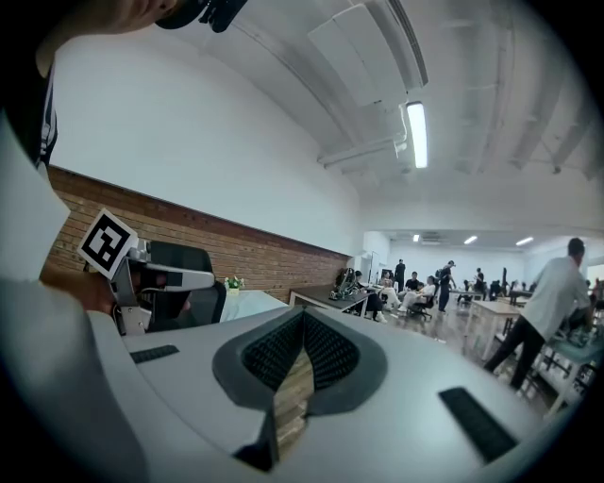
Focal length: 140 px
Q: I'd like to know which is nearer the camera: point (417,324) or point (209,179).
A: point (209,179)
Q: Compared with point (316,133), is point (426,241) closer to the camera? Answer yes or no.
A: no
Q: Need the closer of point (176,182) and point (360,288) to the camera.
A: point (176,182)
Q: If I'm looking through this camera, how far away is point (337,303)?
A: 1.48m
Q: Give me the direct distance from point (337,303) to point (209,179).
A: 1.71m
